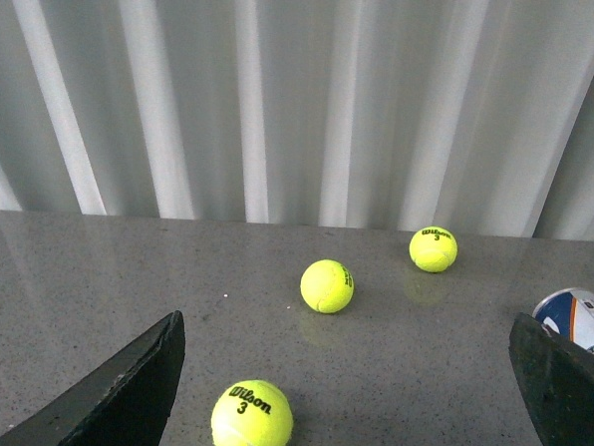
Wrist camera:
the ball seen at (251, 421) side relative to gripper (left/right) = left
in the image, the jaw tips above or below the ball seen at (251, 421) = above
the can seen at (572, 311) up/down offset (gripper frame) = down by 0.154 m
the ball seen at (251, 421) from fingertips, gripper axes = left by 0.052 m, down by 0.203 m, forward by 0.121 m
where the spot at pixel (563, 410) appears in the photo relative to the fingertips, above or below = below
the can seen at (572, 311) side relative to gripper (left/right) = right
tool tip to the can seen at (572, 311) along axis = 0.192 m
